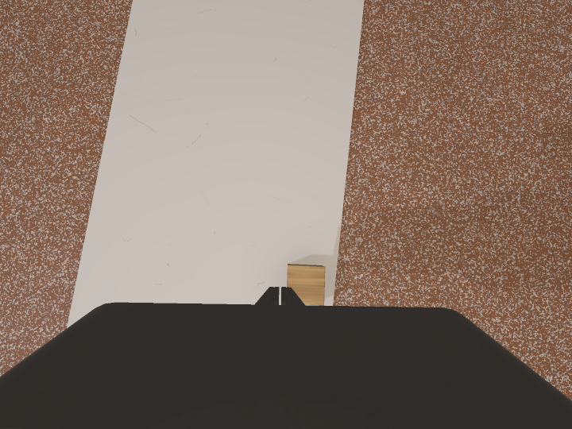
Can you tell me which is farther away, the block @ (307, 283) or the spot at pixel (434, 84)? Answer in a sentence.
The spot at pixel (434, 84) lies farther out.
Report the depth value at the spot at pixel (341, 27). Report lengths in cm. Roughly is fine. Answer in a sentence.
It's roughly 27 cm from the lens.
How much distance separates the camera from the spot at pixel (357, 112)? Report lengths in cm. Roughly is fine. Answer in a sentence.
I'd say 26 cm.
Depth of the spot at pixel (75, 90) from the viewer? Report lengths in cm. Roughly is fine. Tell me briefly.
About 27 cm.
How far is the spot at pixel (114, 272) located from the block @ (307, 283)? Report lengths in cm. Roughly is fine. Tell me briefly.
Approximately 15 cm.
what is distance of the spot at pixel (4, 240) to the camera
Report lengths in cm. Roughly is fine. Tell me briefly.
Looks like 25 cm.
